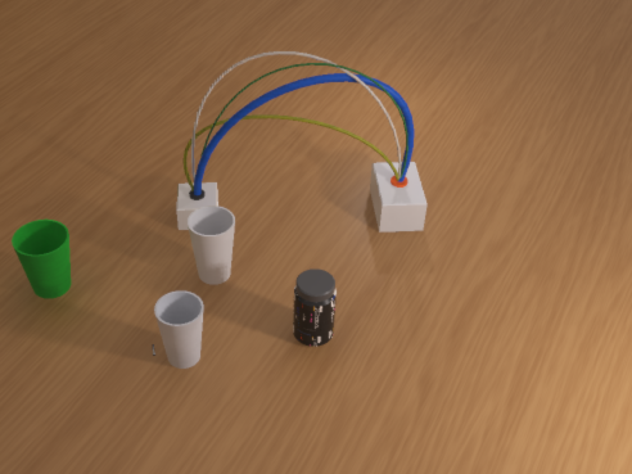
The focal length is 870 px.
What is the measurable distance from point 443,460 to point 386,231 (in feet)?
1.505

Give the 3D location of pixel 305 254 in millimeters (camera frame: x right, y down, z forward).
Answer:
(-18, 30, 1435)

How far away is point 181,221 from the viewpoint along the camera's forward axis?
4.779 ft

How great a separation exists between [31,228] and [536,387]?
788mm

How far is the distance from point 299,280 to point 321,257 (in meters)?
0.205

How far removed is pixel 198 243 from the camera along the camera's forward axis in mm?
1312

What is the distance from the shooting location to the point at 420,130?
1.719 m

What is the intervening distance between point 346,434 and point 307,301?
19.2 centimetres

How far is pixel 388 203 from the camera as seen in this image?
1446 millimetres

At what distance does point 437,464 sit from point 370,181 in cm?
58.2

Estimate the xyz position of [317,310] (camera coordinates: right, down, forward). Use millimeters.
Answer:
(3, 104, 1226)

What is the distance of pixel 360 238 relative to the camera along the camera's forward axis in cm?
147.1

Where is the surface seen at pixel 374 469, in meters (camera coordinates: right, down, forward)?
(0.076, 0.303, 1.127)

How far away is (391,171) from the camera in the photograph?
151.3cm

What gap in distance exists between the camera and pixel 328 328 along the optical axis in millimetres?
1262

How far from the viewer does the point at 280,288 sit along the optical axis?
4.507ft

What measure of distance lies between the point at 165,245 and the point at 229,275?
0.133m

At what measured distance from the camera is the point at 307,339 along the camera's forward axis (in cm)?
126.8
